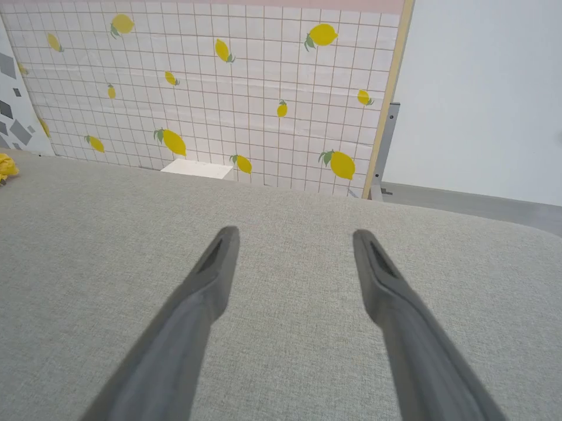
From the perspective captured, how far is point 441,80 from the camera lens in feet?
2.91

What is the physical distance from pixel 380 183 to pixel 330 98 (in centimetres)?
43.8

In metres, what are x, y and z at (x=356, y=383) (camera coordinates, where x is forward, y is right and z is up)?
(0.212, 0.057, -0.128)

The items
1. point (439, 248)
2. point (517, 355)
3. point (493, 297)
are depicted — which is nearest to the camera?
point (517, 355)

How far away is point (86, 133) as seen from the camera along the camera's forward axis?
3.572ft

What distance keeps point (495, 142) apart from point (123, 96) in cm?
126.3

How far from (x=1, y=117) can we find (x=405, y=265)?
5.168 ft

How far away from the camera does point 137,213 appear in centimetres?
37.6

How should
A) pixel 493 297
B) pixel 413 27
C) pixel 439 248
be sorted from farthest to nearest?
pixel 413 27, pixel 439 248, pixel 493 297

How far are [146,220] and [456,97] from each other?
0.98m

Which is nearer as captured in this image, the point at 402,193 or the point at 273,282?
the point at 273,282

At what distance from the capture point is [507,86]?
855mm

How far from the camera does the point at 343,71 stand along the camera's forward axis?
2.563ft

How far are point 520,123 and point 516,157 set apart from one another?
12.1 centimetres

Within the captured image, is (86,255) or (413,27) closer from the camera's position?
(86,255)

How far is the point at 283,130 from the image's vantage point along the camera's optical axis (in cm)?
90.9

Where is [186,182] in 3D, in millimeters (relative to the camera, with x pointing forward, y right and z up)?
(460, -148, 44)

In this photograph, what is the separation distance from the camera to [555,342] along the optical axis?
9.79 inches

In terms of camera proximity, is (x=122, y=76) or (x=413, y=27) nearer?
(x=413, y=27)

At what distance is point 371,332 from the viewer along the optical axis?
0.806ft

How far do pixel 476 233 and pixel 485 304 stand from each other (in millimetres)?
144

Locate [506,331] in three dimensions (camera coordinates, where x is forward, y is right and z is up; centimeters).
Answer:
(25.4, 20.6, -11.0)

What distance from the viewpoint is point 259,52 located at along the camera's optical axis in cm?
80.3
